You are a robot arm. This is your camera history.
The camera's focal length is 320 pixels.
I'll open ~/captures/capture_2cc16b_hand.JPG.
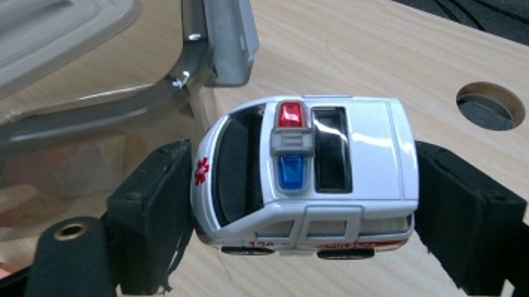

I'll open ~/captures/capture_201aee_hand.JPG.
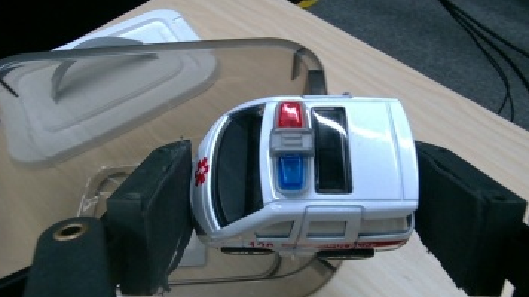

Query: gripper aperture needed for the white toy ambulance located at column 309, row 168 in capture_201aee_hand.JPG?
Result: around 57mm
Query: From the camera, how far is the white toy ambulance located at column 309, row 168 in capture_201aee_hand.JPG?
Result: around 76mm
